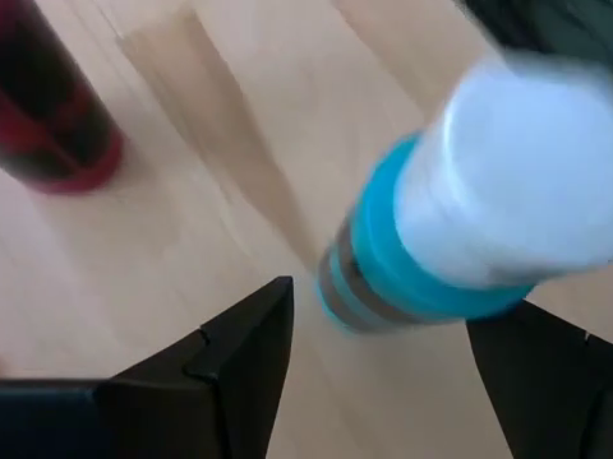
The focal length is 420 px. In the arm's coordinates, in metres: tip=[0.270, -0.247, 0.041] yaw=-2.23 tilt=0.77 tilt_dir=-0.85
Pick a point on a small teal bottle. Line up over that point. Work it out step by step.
Small teal bottle: at (374, 273)
Spot straight below the gripper: (383, 305)
Gap right in the picture: about -0.012 m
Gap up in the picture: about -0.004 m
Picture right, in the arm's axes = (cos(yaw), sin(yaw)) = (cos(-2.23), sin(-2.23)) = (-0.612, -0.790)
Picture up, in the arm's axes = (-sin(yaw), cos(yaw)) = (0.790, -0.612)
Move = gap right * picture right + gap up * picture up = -0.012 * (-0.612, -0.790) + (-0.004) * (0.790, -0.612) = (0.004, 0.012) m
Goal = tip + move = (0.270, -0.247) + (0.004, 0.012) = (0.274, -0.235) m
Length of the move = sqrt(0.004^2 + 0.012^2) = 0.013 m
Lined up to begin with (within 0.02 m)? 0.013 < 0.02, so yes
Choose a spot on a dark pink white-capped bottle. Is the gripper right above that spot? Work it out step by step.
Dark pink white-capped bottle: at (23, 107)
Spot straight below the gripper: (383, 305)
Gap right in the picture: about -0.087 m
Gap up in the picture: about 0.037 m
Picture right, in the arm's axes = (cos(yaw), sin(yaw)) = (cos(-2.23), sin(-2.23)) = (-0.612, -0.790)
Picture up, in the arm's axes = (-sin(yaw), cos(yaw)) = (0.790, -0.612)
Move = gap right * picture right + gap up * picture up = -0.087 * (-0.612, -0.790) + 0.037 * (0.790, -0.612) = (0.082, 0.046) m
Goal = tip + move = (0.270, -0.247) + (0.082, 0.046) = (0.352, -0.201) m
Length of the move = sqrt(0.082^2 + 0.046^2) = 0.094 m
Lined up (within 0.02 m)? 0.094 >= 0.02, so no
